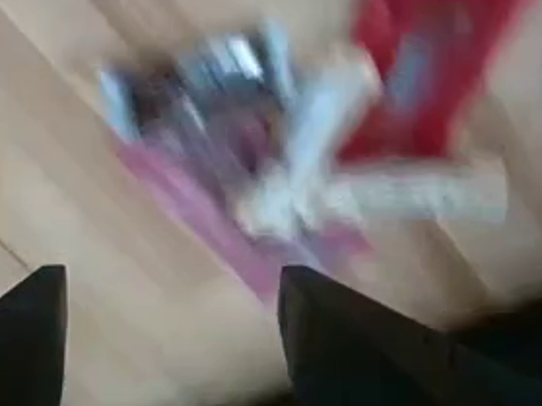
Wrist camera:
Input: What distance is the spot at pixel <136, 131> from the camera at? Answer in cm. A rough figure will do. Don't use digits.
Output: Twenty-six centimetres.
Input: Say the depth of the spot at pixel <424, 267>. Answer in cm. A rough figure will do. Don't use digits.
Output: Thirty-one centimetres.
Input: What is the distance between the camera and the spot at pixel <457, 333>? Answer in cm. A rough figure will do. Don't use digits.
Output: Thirty-three centimetres.
